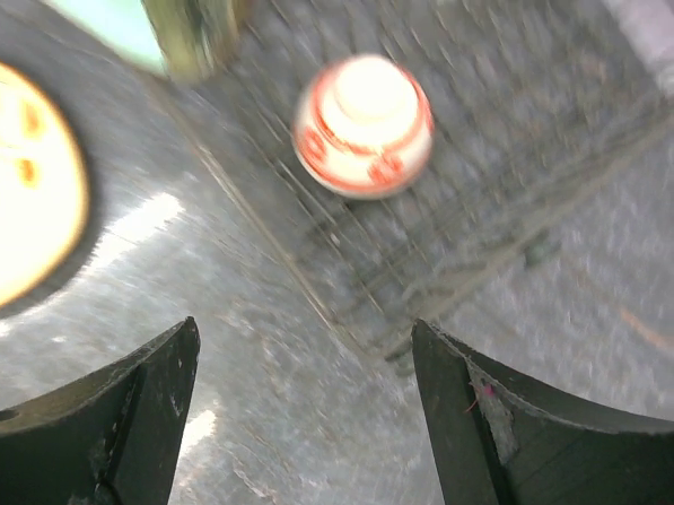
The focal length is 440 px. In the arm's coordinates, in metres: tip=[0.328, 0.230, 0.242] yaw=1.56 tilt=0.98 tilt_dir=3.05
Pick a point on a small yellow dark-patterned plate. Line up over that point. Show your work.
Small yellow dark-patterned plate: pixel (20, 189)
Going straight down, the gripper lands at: (273, 326)
Gap right in the picture ≈ -0.189 m
Gap up in the picture ≈ 0.102 m
Picture right, in the arm's axes = (cos(yaw), sin(yaw)) = (cos(1.56), sin(1.56)) = (0.011, 1.000)
Picture up, in the arm's axes = (-sin(yaw), cos(yaw)) = (-1.000, 0.011)
Move = gap right × picture right + gap up × picture up = -0.189 × (0.011, 1.000) + 0.102 × (-1.000, 0.011) = (-0.104, -0.188) m
Target = tip + move = (0.328, 0.230) + (-0.104, -0.188) = (0.224, 0.042) m
Distance to move = √((-0.104)² + (-0.188)²) = 0.215 m
Lined up to begin with (within 0.02 m)? 0.215 ≥ 0.02, so no
